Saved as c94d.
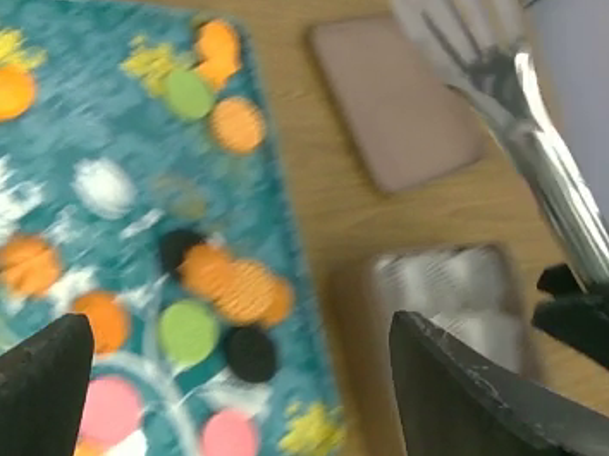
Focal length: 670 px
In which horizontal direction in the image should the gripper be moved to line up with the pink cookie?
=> left
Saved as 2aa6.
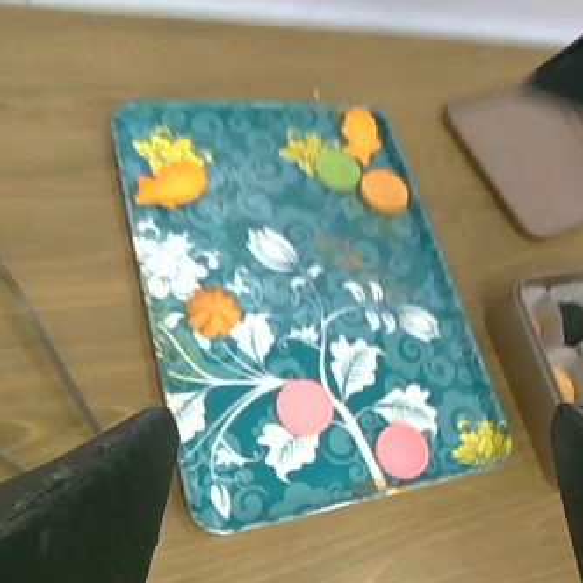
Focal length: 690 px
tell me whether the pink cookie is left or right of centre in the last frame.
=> right
